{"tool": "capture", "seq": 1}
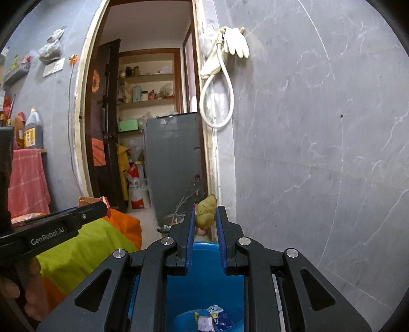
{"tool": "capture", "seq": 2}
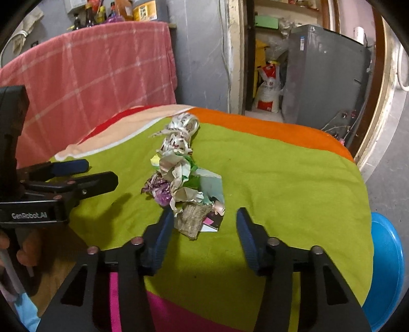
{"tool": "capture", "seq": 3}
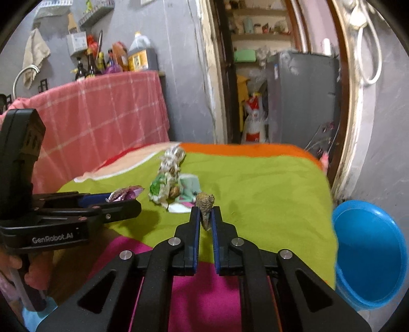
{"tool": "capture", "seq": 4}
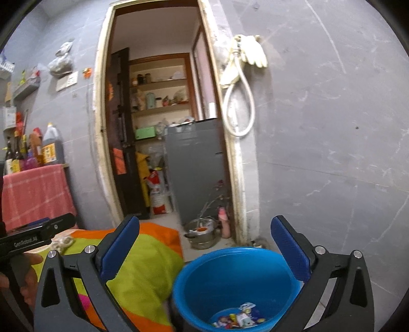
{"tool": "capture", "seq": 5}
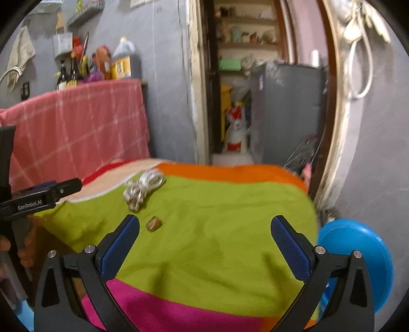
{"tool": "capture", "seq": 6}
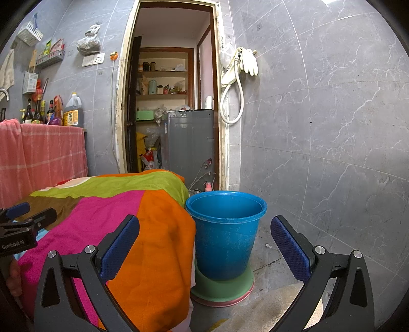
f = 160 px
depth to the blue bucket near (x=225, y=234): 40.4 cm
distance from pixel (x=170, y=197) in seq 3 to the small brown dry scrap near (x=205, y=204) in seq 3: 11.1 cm
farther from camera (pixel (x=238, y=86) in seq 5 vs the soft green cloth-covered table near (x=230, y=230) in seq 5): pixel (x=238, y=86) in seq 5
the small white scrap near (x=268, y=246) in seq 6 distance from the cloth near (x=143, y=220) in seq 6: 83.5 cm
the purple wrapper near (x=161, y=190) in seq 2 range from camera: 14.0 cm
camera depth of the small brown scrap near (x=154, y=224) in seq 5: 19.9 cm
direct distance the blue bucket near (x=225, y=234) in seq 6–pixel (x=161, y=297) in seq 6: 28.4 cm
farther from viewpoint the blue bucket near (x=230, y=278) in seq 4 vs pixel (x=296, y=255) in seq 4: the blue bucket near (x=230, y=278) in seq 4
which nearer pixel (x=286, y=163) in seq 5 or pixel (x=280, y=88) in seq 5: pixel (x=280, y=88) in seq 5
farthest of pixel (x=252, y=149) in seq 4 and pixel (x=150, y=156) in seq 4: pixel (x=150, y=156) in seq 4
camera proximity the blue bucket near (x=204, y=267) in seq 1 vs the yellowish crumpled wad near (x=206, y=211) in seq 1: the yellowish crumpled wad
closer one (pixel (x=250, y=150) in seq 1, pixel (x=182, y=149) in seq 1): pixel (x=250, y=150) in seq 1
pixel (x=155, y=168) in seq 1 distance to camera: 111.3 cm
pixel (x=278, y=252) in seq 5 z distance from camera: 13.6 cm
